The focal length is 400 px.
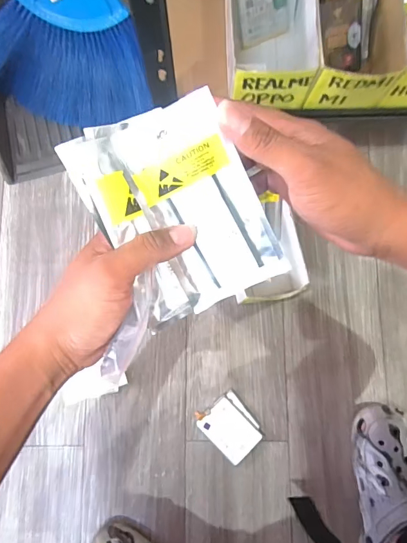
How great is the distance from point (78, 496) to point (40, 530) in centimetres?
6.9

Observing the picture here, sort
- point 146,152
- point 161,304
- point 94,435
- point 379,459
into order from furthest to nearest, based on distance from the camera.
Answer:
1. point 94,435
2. point 379,459
3. point 161,304
4. point 146,152

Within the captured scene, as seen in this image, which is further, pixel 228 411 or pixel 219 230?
pixel 228 411

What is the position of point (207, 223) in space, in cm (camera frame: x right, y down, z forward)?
(0.3, -3.4, 28.6)

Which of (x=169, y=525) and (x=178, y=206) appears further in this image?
(x=169, y=525)

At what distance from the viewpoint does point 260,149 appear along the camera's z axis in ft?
0.808

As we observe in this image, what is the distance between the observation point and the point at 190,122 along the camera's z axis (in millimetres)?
263

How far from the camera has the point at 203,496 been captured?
1.913 feet

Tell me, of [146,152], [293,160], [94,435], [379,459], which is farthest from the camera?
[94,435]

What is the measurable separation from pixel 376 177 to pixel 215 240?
113 mm

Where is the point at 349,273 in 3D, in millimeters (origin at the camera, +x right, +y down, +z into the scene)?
(234, 4, 642)

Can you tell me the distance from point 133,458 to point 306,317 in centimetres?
33.9

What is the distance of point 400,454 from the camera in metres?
0.546

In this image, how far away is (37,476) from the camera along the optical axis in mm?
589

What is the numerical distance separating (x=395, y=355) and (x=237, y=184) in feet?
1.549

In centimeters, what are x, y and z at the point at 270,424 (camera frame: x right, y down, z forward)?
(10.0, 22.8, 59.7)

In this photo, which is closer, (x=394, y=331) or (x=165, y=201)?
(x=165, y=201)

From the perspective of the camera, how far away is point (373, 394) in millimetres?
604

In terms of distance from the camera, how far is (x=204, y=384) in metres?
0.614

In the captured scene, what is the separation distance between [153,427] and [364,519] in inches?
12.60

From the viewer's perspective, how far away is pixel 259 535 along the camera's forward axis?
575 mm

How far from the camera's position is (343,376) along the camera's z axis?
0.611m

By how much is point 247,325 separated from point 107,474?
305 millimetres
